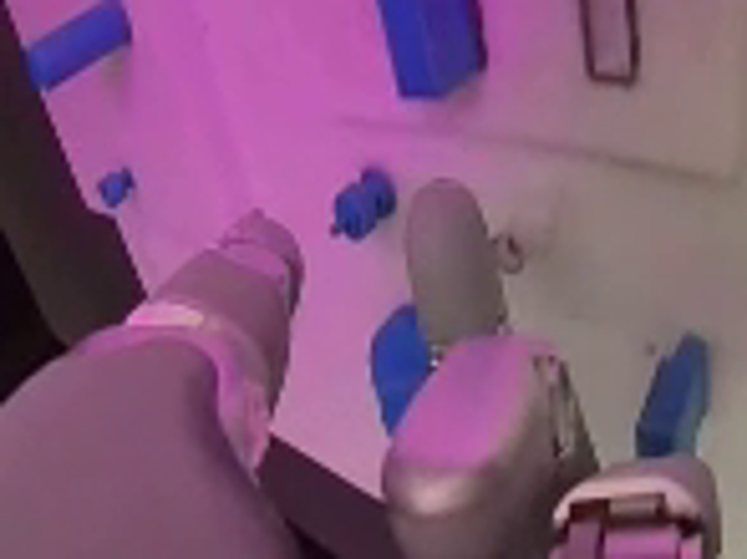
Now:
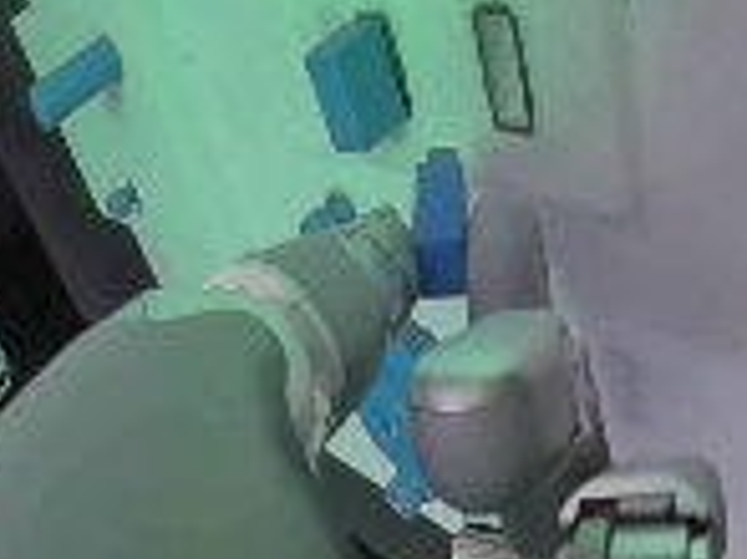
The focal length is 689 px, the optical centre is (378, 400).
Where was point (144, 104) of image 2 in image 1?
[152, 73]
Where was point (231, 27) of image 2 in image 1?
out of view
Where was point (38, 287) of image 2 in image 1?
[4, 295]
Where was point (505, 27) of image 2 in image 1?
out of view
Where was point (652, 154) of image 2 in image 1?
out of view
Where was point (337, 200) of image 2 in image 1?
[374, 177]
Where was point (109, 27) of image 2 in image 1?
out of view
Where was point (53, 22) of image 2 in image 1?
out of view
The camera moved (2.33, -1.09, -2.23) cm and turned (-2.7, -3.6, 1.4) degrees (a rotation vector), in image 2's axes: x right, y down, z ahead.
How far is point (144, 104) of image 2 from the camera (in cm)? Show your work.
In image 1: (152, 73)
Lens distortion: too large to triangulate
Depth by eye ≈ 26.1 cm
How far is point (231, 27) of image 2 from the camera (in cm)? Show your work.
In image 1: out of view, so can't triangulate
Depth by eye ≈ 20.7 cm
